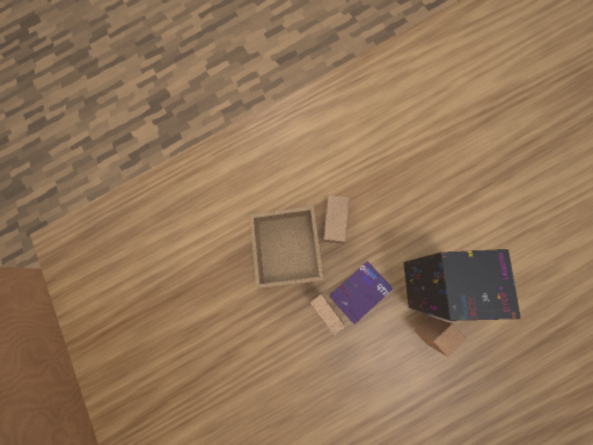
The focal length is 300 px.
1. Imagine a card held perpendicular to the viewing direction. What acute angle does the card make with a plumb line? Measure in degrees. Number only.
78
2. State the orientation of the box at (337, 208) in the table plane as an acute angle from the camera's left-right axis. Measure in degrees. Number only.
83
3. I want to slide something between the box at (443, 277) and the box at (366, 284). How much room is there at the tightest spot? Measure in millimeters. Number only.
20
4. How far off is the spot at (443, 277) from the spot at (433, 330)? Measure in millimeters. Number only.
115
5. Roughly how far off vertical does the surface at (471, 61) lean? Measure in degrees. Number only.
90
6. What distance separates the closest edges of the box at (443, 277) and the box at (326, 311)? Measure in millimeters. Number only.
96
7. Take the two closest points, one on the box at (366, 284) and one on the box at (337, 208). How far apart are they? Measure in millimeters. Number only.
42
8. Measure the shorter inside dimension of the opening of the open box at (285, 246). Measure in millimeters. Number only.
85
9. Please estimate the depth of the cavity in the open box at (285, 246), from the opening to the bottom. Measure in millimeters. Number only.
33
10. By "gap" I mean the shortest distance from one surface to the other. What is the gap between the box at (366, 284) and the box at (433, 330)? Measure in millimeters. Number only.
62
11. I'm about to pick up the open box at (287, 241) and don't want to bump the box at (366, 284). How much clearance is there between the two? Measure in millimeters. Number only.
22
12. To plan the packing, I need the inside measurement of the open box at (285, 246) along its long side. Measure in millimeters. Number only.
97
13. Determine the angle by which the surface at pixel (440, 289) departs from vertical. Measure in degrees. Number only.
1
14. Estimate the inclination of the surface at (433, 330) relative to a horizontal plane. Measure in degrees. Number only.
90
